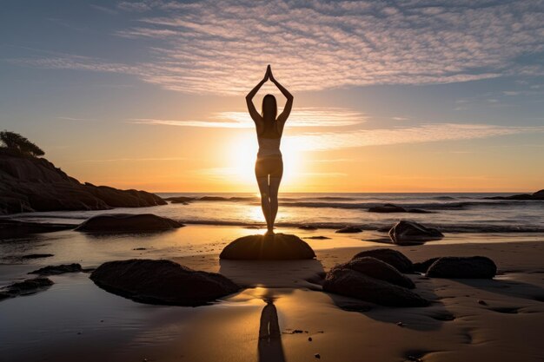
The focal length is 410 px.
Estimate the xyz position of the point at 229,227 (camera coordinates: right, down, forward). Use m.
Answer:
(-1.86, 2.03, 17.98)

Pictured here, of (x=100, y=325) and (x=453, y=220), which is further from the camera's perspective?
(x=453, y=220)

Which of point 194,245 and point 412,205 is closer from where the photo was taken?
point 194,245

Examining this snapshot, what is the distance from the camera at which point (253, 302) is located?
4.62m

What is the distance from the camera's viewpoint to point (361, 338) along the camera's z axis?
11.0ft

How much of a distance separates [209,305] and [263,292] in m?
0.89

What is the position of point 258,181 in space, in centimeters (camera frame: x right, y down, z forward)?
(-28, 2, 860)

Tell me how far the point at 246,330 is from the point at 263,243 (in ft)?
15.8

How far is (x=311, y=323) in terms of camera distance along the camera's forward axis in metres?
3.78

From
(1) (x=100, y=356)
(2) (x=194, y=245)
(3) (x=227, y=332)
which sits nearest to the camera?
(1) (x=100, y=356)

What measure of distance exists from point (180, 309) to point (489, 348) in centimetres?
288

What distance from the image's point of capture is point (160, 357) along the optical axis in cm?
296

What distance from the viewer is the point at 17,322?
375cm

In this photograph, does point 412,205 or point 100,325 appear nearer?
point 100,325

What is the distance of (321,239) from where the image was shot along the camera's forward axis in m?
12.9

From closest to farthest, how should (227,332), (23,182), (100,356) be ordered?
(100,356)
(227,332)
(23,182)

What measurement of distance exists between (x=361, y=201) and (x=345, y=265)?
57.0 meters

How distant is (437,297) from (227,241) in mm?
7801

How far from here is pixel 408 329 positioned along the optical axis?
11.9 feet

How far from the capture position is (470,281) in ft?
19.9

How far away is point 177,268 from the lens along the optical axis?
5203 mm

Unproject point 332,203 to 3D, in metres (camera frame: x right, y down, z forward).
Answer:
(7.67, 2.87, 51.88)

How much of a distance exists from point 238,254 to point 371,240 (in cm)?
617
